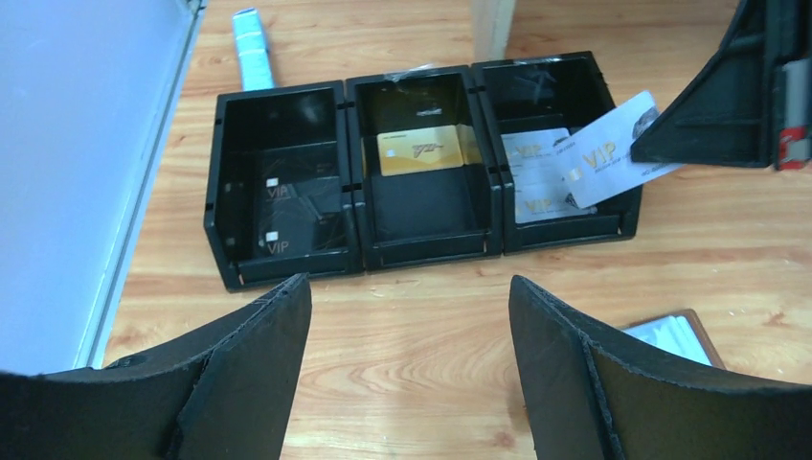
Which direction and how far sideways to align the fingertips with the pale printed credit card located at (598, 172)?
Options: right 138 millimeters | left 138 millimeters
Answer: right 138 millimeters
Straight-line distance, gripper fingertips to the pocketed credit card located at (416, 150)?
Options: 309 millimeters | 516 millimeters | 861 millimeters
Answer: 309 millimeters
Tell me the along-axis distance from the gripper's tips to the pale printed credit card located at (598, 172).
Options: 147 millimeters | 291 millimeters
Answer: 147 millimeters
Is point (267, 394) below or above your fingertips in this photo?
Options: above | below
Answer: below
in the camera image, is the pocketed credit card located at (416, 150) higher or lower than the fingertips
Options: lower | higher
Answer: higher
